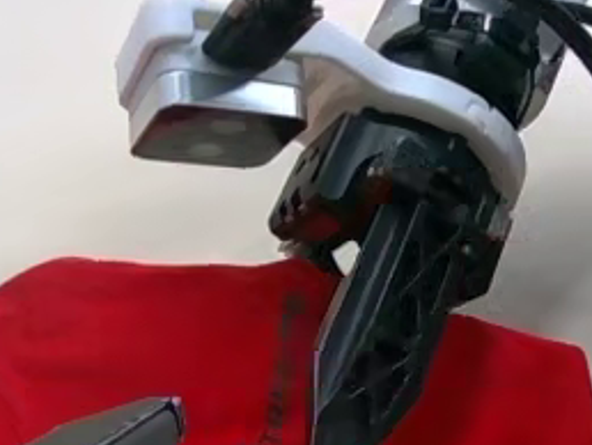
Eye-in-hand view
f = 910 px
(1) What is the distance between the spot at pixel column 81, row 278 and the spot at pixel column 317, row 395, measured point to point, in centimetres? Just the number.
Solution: 11.7
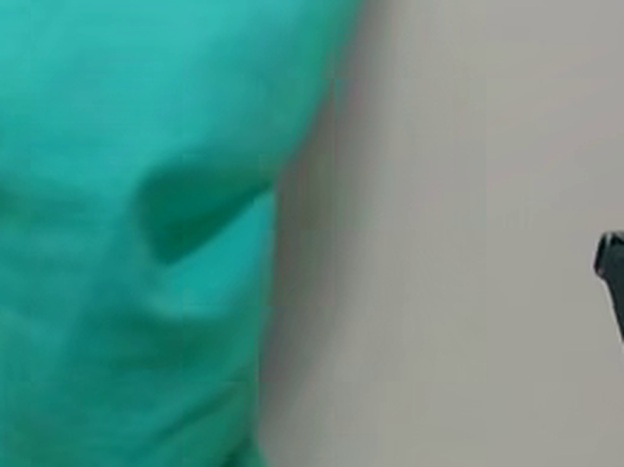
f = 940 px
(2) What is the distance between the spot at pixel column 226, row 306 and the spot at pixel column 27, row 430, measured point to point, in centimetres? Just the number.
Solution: 2.9
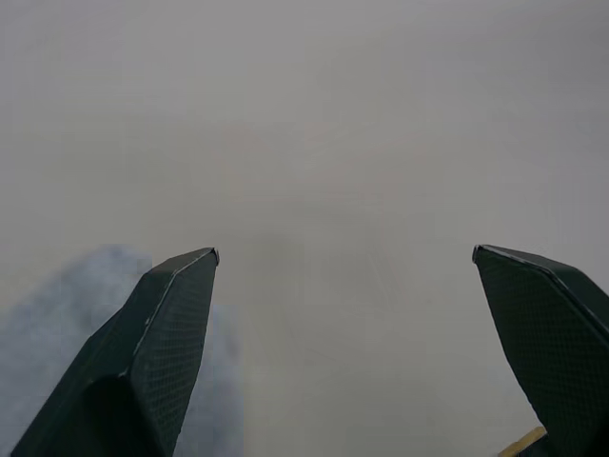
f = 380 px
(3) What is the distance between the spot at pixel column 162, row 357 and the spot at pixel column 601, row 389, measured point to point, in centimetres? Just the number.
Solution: 7.1
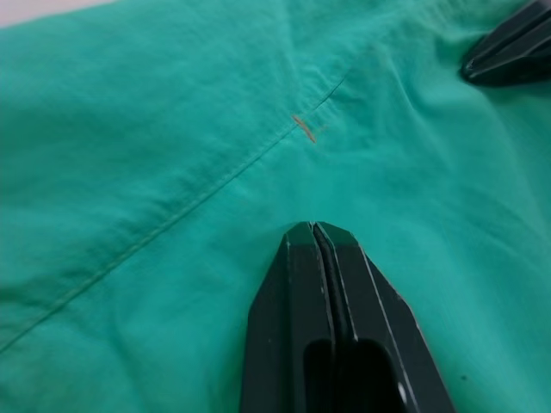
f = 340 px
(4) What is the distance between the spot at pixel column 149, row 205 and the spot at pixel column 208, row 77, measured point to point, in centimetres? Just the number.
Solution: 4.2
